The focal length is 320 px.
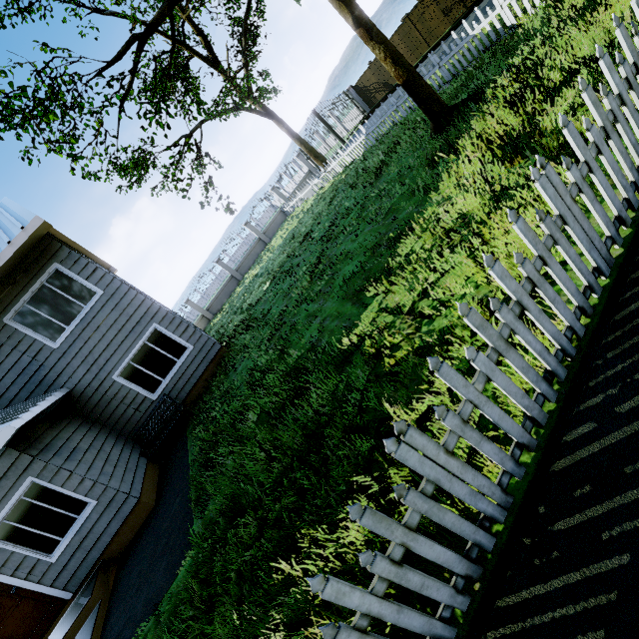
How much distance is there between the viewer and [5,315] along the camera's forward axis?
28.0 feet

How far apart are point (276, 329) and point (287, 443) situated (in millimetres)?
4326

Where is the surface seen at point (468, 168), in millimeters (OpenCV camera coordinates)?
(2237, -2267, 4789)

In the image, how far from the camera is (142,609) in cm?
493

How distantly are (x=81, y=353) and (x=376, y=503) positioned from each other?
386 inches

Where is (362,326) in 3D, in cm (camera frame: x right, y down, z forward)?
(66, 11, 486)

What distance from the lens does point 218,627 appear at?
3211 millimetres

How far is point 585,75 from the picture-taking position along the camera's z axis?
13.4 feet

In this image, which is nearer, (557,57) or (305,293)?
(557,57)

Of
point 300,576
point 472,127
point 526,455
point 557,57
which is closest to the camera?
point 526,455

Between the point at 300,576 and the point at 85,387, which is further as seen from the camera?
the point at 85,387

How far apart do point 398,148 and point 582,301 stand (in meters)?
8.82

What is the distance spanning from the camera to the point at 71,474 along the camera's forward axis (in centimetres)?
675

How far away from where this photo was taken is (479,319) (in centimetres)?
194

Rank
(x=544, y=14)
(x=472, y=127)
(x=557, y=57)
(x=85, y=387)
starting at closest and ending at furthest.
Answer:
(x=557, y=57), (x=472, y=127), (x=544, y=14), (x=85, y=387)

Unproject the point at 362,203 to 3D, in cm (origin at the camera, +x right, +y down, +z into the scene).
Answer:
(121, -323, 888)

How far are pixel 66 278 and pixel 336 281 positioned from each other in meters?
7.92

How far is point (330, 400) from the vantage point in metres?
4.23

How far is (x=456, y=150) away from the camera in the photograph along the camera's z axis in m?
6.11

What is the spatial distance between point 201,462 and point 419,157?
327 inches

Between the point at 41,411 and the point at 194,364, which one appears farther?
the point at 194,364

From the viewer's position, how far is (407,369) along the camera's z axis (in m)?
3.48

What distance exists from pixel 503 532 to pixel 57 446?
29.3 feet
